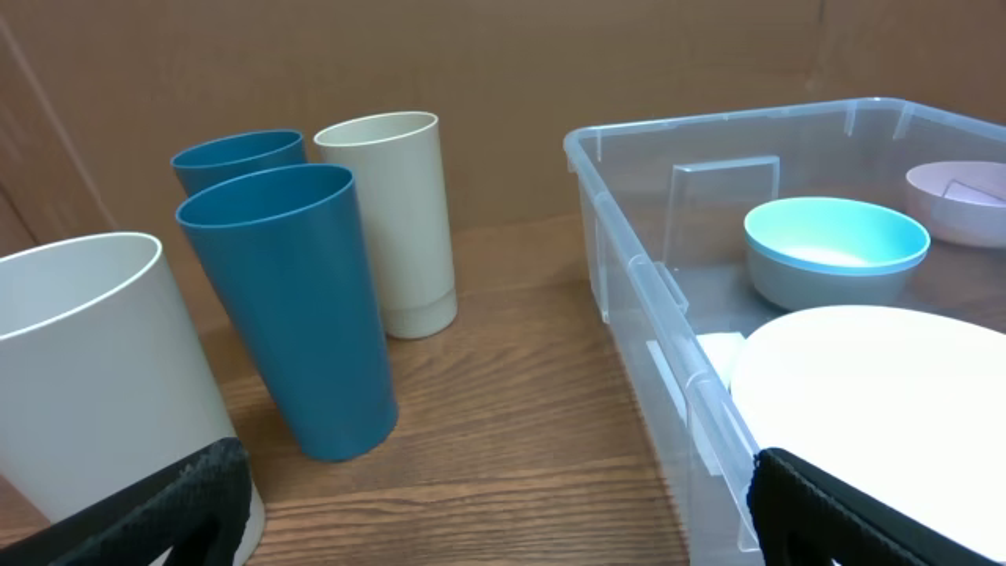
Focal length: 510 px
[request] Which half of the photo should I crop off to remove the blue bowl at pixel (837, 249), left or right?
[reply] right
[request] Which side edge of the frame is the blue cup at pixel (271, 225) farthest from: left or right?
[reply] right
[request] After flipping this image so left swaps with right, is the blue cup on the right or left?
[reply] right
